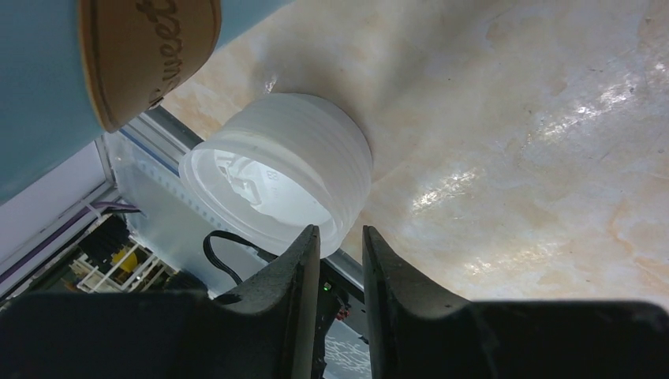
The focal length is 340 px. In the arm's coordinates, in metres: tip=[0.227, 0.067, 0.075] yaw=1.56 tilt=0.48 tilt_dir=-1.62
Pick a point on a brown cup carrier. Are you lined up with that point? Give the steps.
Brown cup carrier: at (147, 39)
Going straight down, the gripper lands at: (393, 147)
Offset right in the picture ≈ -0.032 m
Offset up in the picture ≈ 0.092 m
Picture right, in the arm's axes = (cos(yaw), sin(yaw)) = (cos(1.56), sin(1.56)) = (0.011, 1.000)
Picture up, in the arm's axes = (-sin(yaw), cos(yaw)) = (-1.000, 0.011)
Move = offset right · picture right + offset up · picture up = -0.032 · (0.011, 1.000) + 0.092 · (-1.000, 0.011) = (-0.092, -0.031) m
Target = tip + move = (0.227, 0.067) + (-0.092, -0.031) = (0.135, 0.036) m
Length of the move = √((-0.092)² + (-0.031)²) = 0.097 m
Lined up (within 0.02 m)? 0.097 ≥ 0.02, so no
